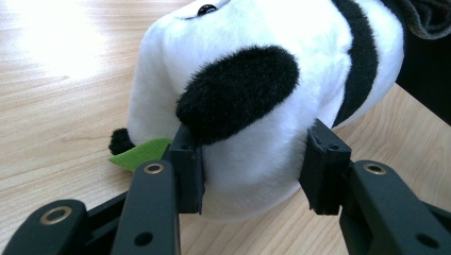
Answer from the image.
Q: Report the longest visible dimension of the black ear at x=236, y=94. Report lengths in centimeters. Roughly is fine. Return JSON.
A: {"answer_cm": 5}
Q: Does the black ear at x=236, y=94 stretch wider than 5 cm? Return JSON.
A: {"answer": false}
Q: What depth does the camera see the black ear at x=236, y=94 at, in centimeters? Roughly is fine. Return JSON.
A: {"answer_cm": 9}
